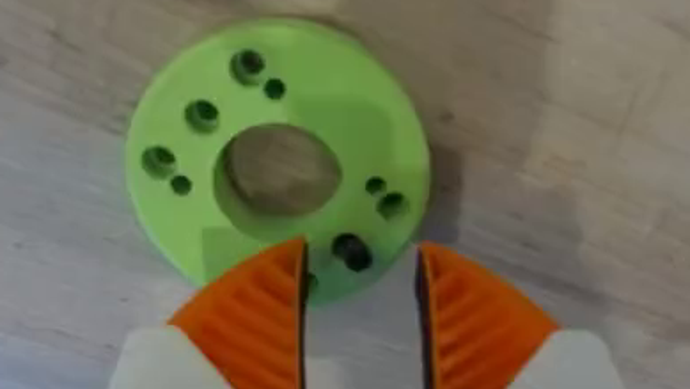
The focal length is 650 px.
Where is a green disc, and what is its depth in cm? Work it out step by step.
Pixel: (279, 71)
Edges: (130, 132), (428, 181)
Size in the image = sqrt((428 - 130)^2 + (181 - 132)^2) = 302 px
Physical size: about 8.5 cm
Distance from the camera = focal length * physical size / size in the image = 650 * 8.5 / 302 = 18.3 cm
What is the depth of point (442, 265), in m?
0.165
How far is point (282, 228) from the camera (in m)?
0.206
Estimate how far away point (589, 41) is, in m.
0.189
